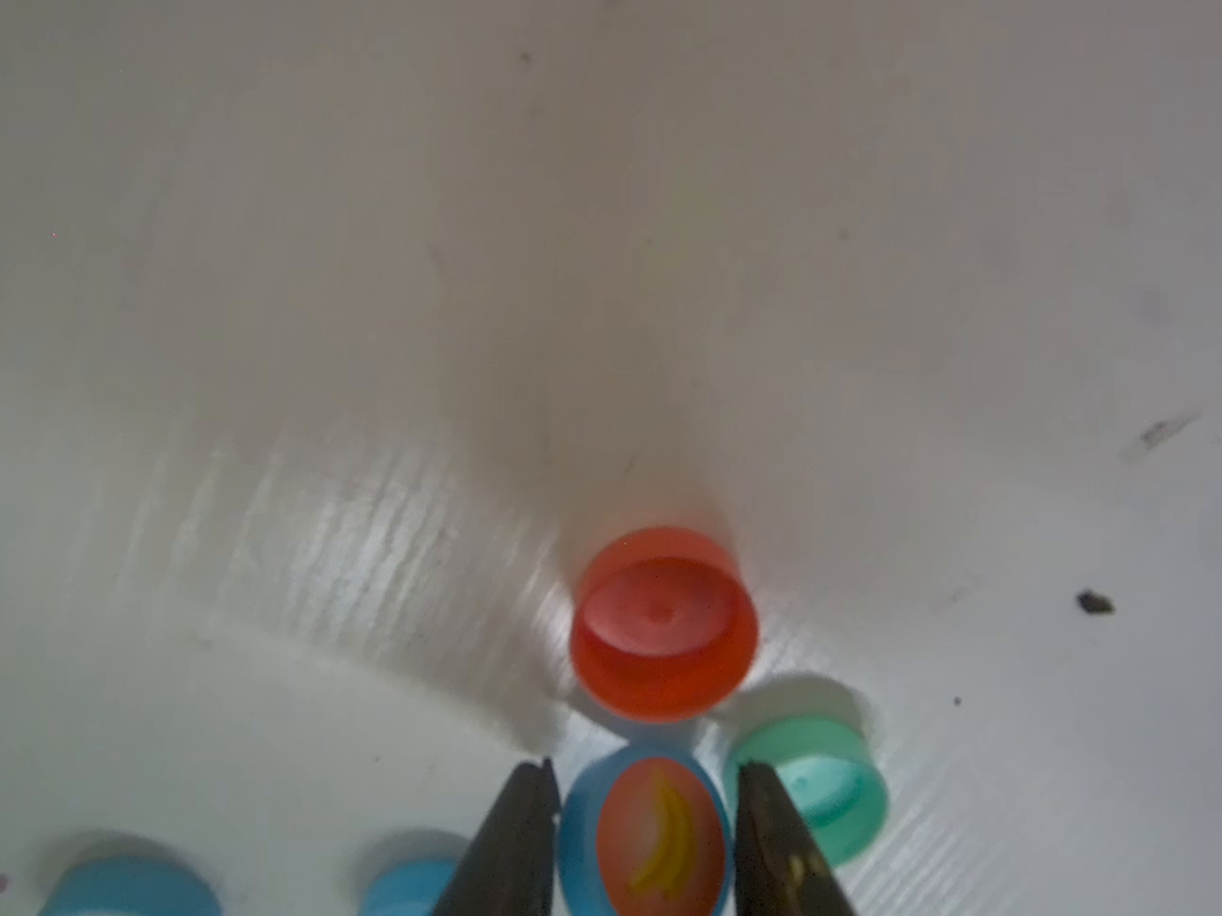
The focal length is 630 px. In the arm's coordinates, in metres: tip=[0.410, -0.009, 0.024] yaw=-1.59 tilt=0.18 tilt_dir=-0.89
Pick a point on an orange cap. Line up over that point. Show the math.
Orange cap: pixel (663, 612)
Where the gripper would land: (645, 792)
Error right in the image ≈ 0.003 m
Error up in the image ≈ 0.026 m
Image right, in the arm's axes = (cos(yaw), sin(yaw)) = (cos(-1.59), sin(-1.59)) = (-0.019, -1.000)
Image up, in the arm's axes = (-sin(yaw), cos(yaw)) = (1.000, -0.019)
Move = error right · image right + error up · image up = 0.003 · (-0.019, -1.000) + 0.026 · (1.000, -0.019) = (0.026, -0.003) m
Goal = tip + move = (0.410, -0.009) + (0.026, -0.003) = (0.436, -0.012) m
Distance to move = √(0.026² + (-0.003)²) = 0.026 m
Lined up before the move (within 0.02 m)? 0.026 ≥ 0.02, so no
